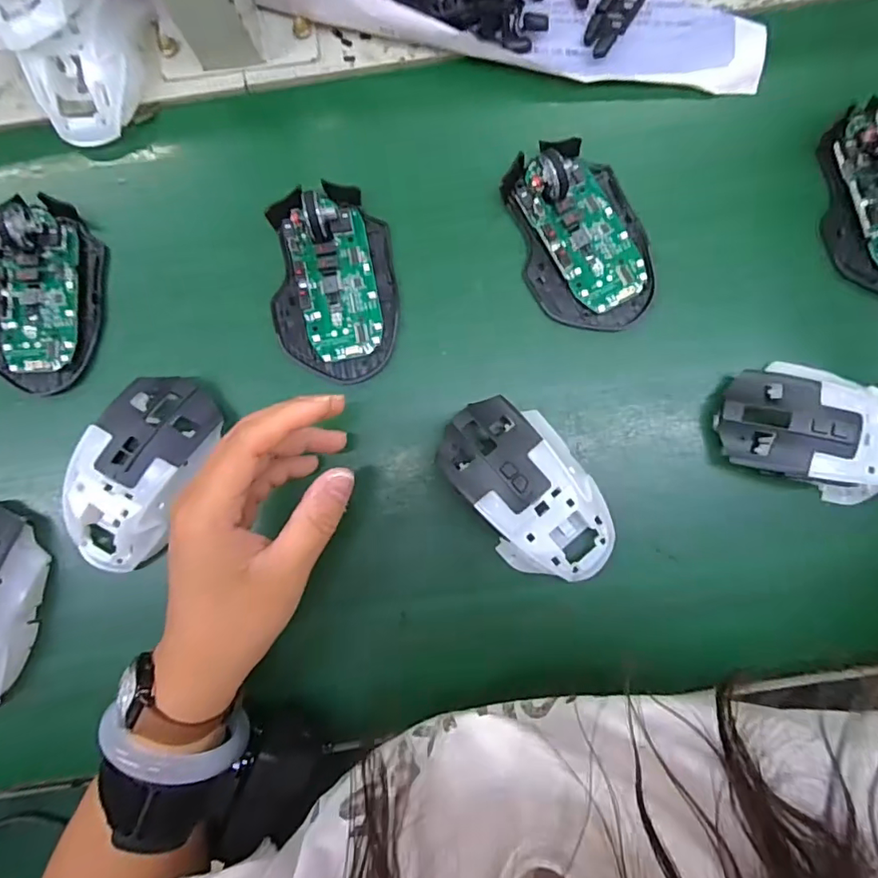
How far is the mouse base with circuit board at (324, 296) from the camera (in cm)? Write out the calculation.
Edge pixels: (331, 182), (342, 383)
Physical size ≈ 11.7 cm
Size in the image = √((342 - 331)² + (383 - 182)²) = 201 px
Focal length ≈ 540 px
Distance = focal length × physical size / size in the image = 540 × 11.7 / 201 = 31.4 cm
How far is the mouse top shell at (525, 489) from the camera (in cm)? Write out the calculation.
Edge pixels: (467, 405), (587, 580)
Physical size ≈ 11.8 cm
Size in the image = √((587 - 467)² + (580 - 405)²) = 212 px
Distance = focal length × physical size / size in the image = 540 × 11.8 / 212 = 30.1 cm
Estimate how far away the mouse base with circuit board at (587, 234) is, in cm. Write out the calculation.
Edge pixels: (553, 141), (605, 332)
Physical size ≈ 11.4 cm
Size in the image = √((605 - 553)² + (332 - 141)²) = 198 px
Distance = focal length × physical size / size in the image = 540 × 11.4 / 198 = 31.1 cm
